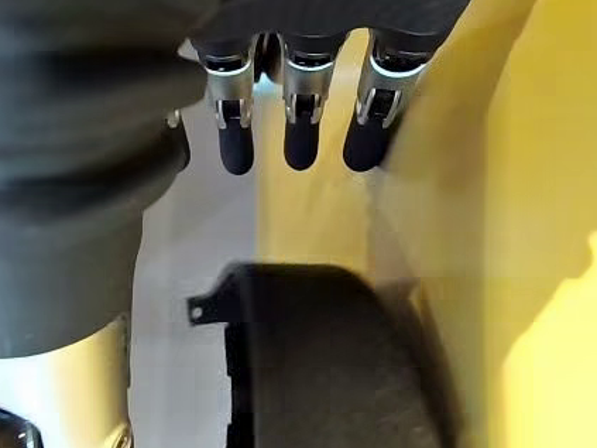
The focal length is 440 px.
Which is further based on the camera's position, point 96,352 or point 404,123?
point 404,123

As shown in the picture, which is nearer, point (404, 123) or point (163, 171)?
point (163, 171)

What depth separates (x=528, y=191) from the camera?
101 mm

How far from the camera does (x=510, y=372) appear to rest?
0.337 ft

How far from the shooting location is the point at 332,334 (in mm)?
128

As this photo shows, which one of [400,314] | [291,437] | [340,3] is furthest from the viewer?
[400,314]

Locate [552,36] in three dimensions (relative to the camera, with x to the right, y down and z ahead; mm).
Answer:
(51, -38, 96)

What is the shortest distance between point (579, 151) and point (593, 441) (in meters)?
0.053

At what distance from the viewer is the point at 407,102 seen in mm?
148

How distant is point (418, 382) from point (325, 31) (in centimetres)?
9.3

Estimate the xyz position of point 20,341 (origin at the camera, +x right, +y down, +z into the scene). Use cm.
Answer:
(-4.3, 1.8, 6.5)

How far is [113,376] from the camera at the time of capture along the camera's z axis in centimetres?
8.1

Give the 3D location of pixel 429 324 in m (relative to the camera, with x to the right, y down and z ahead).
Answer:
(0.037, 0.029, 0.131)

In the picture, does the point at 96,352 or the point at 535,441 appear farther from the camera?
the point at 535,441

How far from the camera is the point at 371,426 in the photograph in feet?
0.370

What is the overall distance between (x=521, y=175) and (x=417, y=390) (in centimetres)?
6.1

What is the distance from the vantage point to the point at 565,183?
3.63 inches

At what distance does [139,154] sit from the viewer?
0.060 metres

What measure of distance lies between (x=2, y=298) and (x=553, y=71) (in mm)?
108

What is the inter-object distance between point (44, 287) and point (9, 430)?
0.127 ft

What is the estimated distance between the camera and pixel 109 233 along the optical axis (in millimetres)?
59

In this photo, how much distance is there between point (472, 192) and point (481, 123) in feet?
0.056

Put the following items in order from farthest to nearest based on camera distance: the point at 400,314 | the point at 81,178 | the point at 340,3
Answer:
the point at 400,314
the point at 340,3
the point at 81,178
